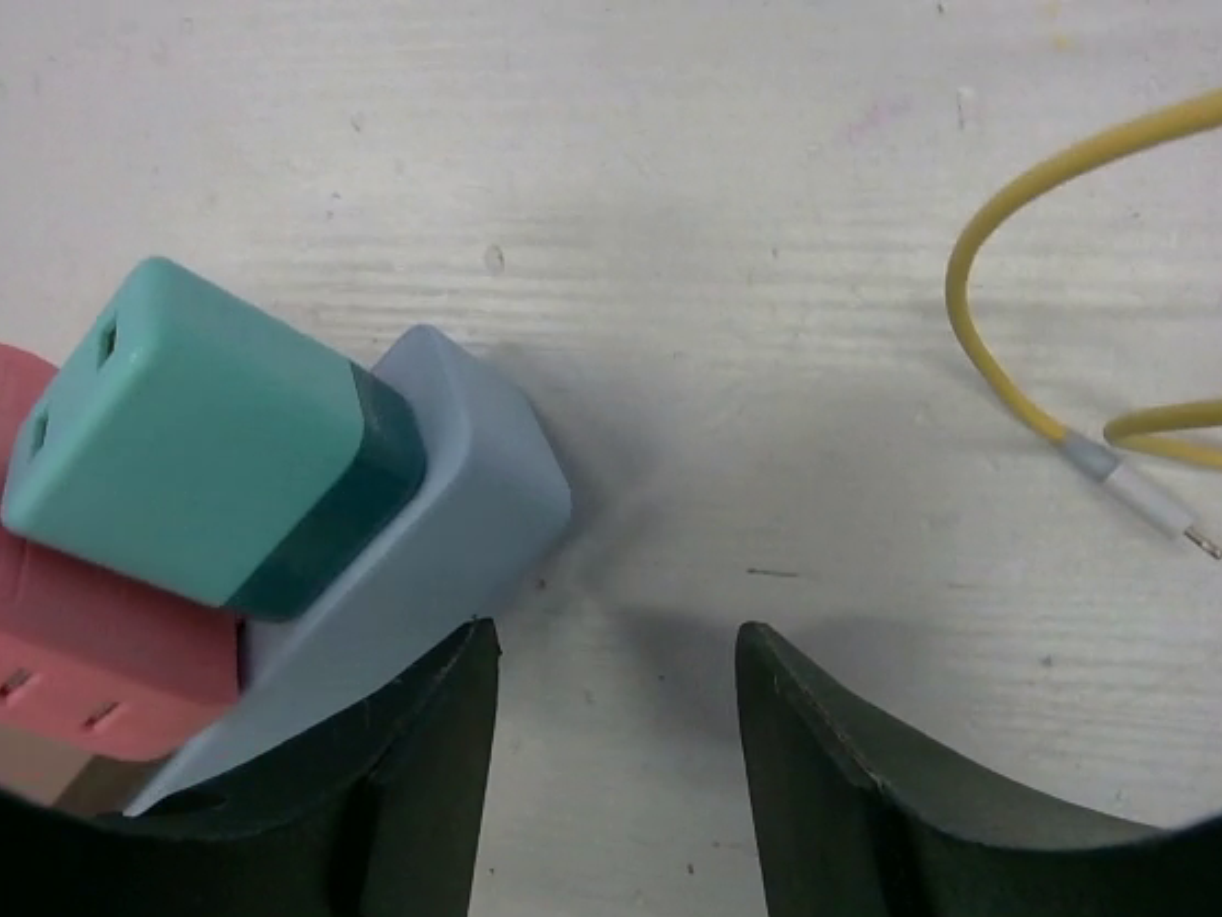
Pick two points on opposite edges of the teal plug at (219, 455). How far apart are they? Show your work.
Actual span ≈ 4.2 cm
Edges: (150, 582), (291, 326)
Span in the image = √((291 - 150)² + (582 - 326)²) = 292 px
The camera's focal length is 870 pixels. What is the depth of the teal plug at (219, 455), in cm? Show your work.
Distance = focal length · actual span / span in the image = 870 · 4.2 / 292 = 12.5 cm
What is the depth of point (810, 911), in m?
0.092
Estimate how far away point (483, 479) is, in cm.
13.4
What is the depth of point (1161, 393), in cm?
14.4
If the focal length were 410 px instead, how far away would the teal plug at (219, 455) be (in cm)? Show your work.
Distance = focal length · actual span / span in the image = 410 · 4.2 / 292 = 5.9 cm
